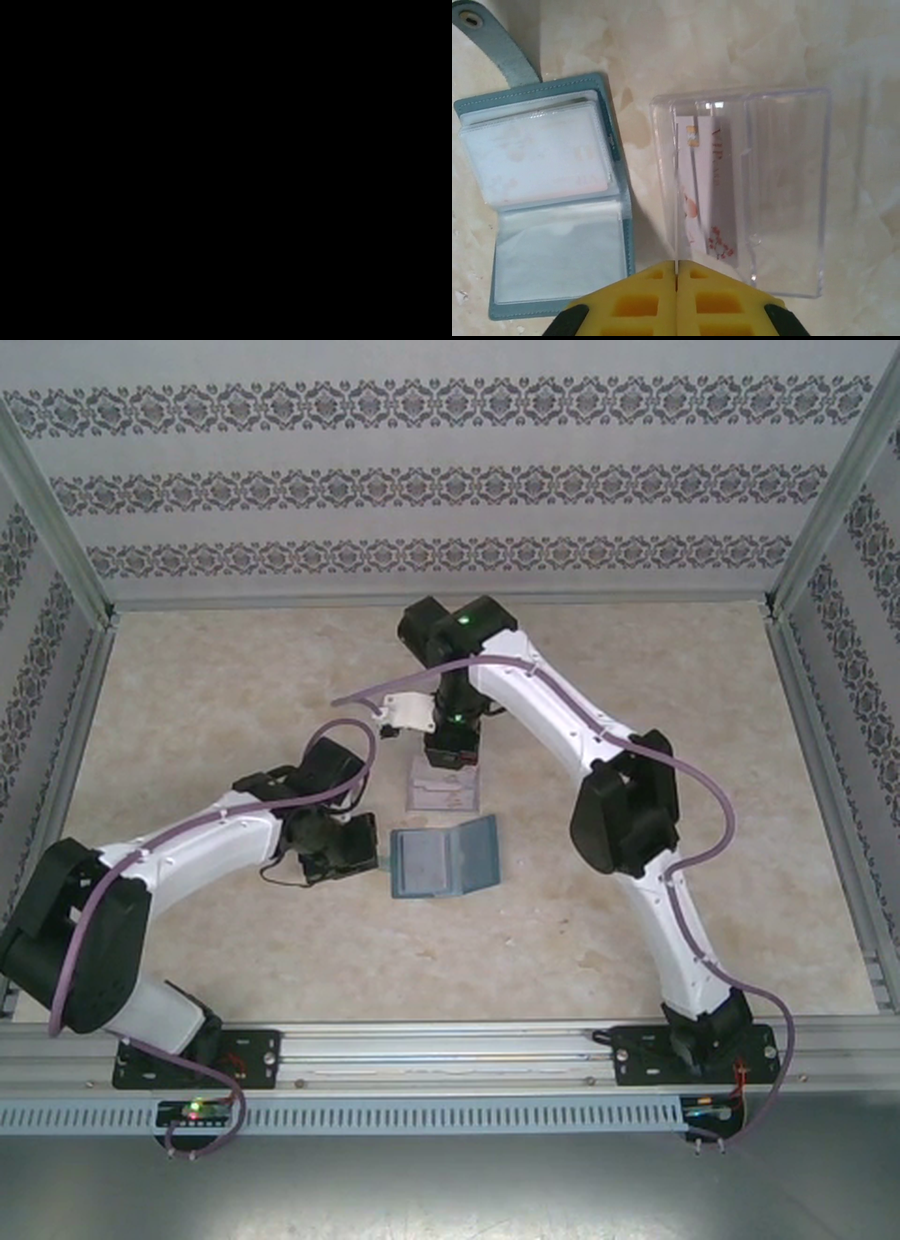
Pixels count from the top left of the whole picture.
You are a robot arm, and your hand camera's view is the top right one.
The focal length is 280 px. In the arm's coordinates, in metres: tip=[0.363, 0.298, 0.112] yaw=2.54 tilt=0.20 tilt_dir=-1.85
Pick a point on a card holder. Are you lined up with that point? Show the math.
Card holder: at (550, 196)
Going straight down, the gripper lands at: (686, 185)
Error right in the picture ≈ -0.092 m
Error up in the picture ≈ -0.005 m
Picture right, in the arm's axes = (cos(yaw), sin(yaw)) = (cos(2.54), sin(2.54)) = (-0.824, 0.566)
Picture up, in the arm's axes = (-sin(yaw), cos(yaw)) = (-0.566, -0.824)
Move = error right × picture right + error up × picture up = -0.092 × (-0.824, 0.566) + (-0.005) × (-0.566, -0.824) = (0.079, -0.048) m
New position = tip + move = (0.363, 0.298) + (0.079, -0.048) = (0.442, 0.250) m
Length of the move = √(0.079² + (-0.048)²) = 0.092 m
Lined up (within 0.02 m)? 0.092 ≥ 0.02, so no
